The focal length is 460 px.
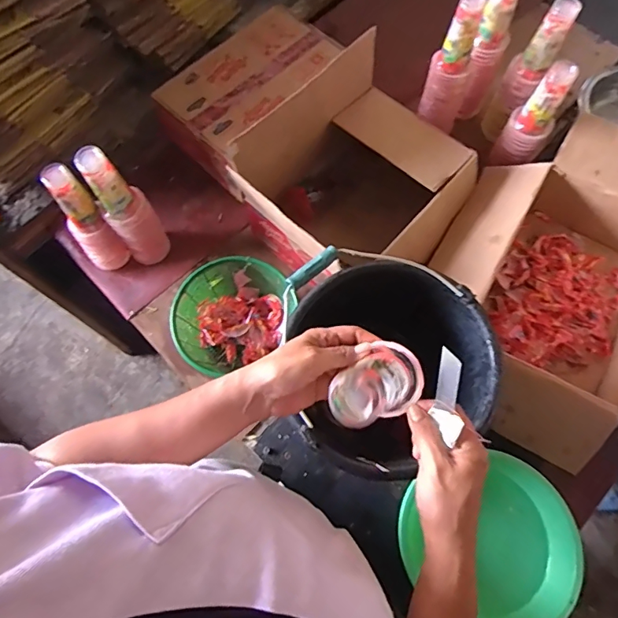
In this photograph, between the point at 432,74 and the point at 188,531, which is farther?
the point at 432,74

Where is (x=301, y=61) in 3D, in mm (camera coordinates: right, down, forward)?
(-16, -488, 884)

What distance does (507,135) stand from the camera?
843mm

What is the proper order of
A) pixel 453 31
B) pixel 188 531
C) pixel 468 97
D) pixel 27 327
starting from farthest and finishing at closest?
pixel 27 327, pixel 468 97, pixel 453 31, pixel 188 531

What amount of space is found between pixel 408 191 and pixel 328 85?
218 millimetres

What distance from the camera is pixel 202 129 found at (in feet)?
2.692

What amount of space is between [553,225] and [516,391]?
0.351 metres

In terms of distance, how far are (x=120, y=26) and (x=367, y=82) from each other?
455 millimetres

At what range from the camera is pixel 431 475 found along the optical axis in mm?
404

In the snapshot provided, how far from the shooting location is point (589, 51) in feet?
3.400

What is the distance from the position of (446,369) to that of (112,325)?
124.8 cm

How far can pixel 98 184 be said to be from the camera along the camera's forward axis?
2.159 ft

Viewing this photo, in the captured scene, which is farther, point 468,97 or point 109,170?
point 468,97

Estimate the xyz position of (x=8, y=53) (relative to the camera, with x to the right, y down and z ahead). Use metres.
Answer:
(-0.474, -0.402, 0.692)

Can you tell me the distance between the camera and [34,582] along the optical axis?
212 millimetres

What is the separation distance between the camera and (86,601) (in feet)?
0.713

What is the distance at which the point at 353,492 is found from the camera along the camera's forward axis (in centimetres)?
73.8

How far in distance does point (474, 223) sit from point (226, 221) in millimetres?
460

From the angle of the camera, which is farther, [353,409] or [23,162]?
[23,162]

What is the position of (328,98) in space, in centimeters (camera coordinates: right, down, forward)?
(3.2, -34.7, 74.2)

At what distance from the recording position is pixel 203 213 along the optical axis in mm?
897

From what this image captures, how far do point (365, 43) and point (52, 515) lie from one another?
775 mm

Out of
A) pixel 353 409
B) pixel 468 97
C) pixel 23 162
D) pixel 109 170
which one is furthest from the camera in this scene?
pixel 468 97
